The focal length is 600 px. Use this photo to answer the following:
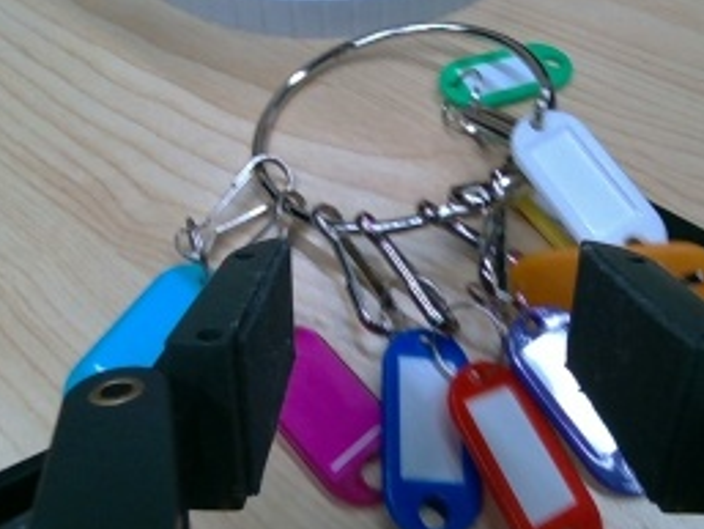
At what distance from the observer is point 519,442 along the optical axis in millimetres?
127

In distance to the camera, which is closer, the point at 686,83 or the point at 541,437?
the point at 541,437

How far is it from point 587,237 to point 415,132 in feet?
0.228

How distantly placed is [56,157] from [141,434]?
0.147 metres

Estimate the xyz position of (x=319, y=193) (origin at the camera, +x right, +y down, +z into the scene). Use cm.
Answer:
(-0.9, -2.1, 17.4)

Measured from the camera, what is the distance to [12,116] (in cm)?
19.2

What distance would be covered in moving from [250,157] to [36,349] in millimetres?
77

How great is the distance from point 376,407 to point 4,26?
0.625ft

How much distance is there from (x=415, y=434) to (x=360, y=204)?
0.228 feet

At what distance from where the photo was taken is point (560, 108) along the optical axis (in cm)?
18.9

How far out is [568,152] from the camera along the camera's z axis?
5.64 inches

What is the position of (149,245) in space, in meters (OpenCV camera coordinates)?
(-0.055, -0.005, 0.166)

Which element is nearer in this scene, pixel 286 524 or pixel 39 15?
pixel 286 524

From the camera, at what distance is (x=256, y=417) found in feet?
0.259

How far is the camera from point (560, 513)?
120 mm

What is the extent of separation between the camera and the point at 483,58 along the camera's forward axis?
195mm

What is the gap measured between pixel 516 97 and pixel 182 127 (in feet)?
0.345

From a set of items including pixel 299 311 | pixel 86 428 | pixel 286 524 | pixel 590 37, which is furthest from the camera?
pixel 590 37

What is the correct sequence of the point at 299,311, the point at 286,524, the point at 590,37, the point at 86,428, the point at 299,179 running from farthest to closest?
the point at 590,37 → the point at 299,179 → the point at 299,311 → the point at 286,524 → the point at 86,428

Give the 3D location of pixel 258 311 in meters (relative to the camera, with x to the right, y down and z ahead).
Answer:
(-0.013, 0.006, 0.082)

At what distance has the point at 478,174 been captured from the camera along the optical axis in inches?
6.90

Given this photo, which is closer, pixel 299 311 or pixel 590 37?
pixel 299 311

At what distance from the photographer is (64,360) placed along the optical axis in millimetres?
150
